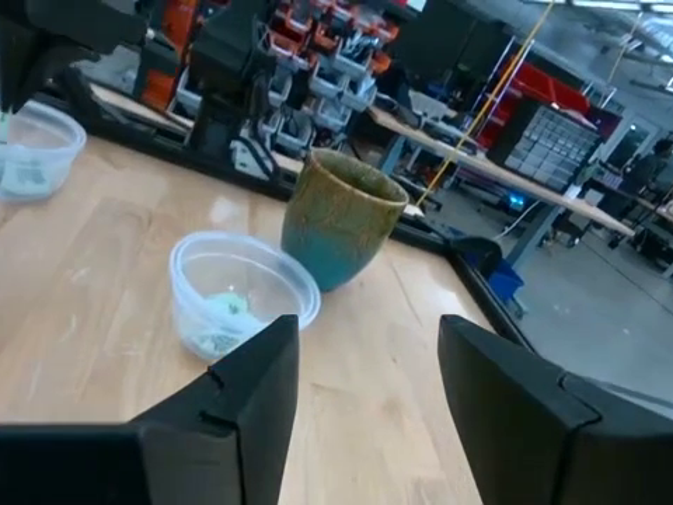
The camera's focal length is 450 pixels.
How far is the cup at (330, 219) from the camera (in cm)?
40.1
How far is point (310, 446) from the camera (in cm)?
27.9
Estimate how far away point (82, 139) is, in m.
0.37
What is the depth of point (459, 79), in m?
3.99
